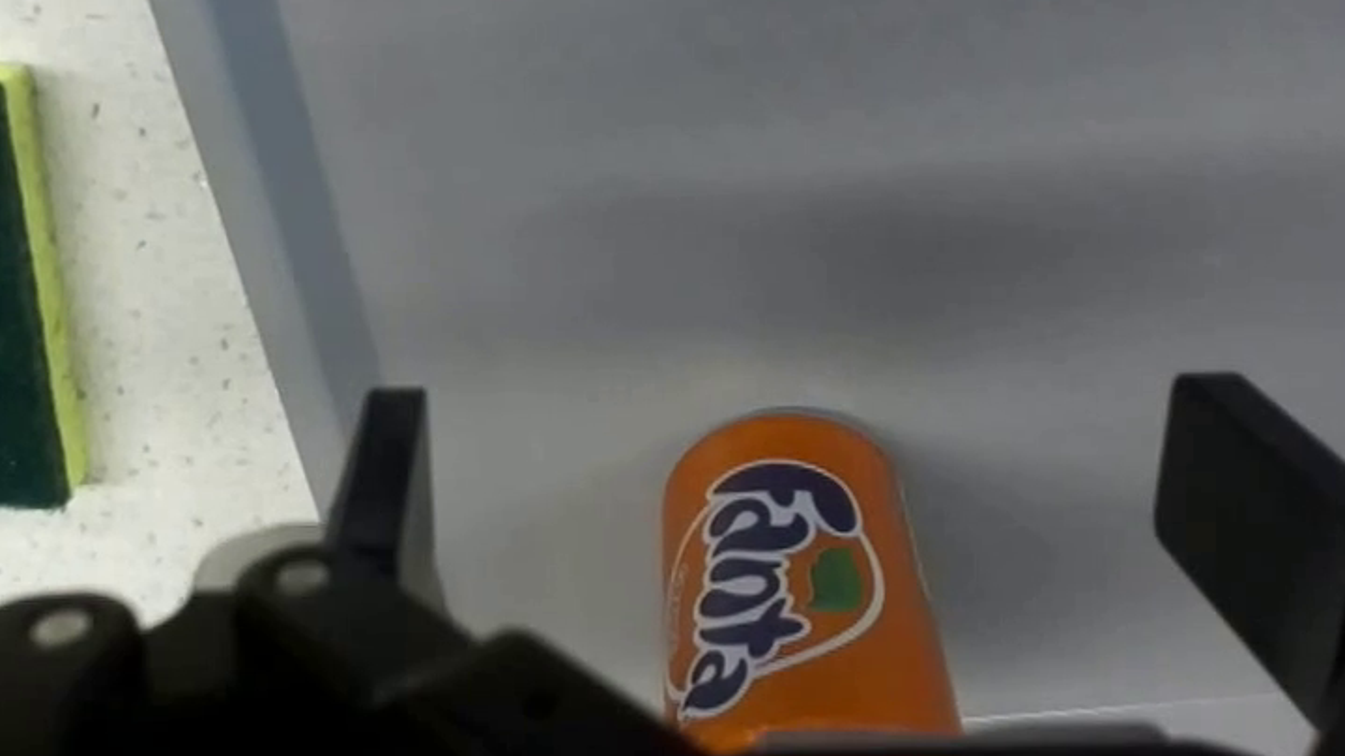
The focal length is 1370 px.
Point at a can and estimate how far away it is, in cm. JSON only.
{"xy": [805, 650], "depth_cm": 25.3}
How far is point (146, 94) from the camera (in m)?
0.297
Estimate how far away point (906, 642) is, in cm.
26.1
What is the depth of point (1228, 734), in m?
0.355
